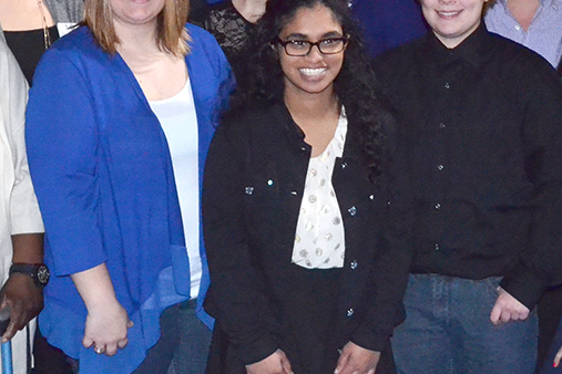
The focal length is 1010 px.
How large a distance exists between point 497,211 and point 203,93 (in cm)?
91

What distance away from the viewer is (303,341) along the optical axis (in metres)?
2.81

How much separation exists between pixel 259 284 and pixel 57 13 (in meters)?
1.31

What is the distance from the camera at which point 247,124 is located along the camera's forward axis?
9.24 ft

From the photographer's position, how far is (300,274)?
2.80 meters

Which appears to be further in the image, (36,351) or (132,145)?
(36,351)

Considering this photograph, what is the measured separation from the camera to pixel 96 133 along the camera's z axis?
9.16 feet

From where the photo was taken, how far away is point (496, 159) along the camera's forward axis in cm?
287

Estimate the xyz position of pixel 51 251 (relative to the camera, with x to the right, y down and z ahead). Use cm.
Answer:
(-63, 18, 281)

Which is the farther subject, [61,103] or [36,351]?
[36,351]

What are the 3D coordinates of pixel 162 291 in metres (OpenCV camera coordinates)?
(-0.34, 0.30, 2.90)

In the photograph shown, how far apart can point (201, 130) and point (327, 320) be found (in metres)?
0.66

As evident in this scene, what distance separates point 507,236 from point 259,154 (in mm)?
745

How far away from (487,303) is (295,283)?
0.56 metres

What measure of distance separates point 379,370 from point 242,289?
1.53 feet

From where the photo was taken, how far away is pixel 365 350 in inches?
110

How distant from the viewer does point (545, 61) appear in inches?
116

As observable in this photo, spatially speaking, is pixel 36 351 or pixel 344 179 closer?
pixel 344 179

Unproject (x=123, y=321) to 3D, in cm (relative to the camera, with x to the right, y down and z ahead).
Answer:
(-44, 37, 282)

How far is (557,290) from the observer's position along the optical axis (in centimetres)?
362

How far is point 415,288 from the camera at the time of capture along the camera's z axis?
2.94 m
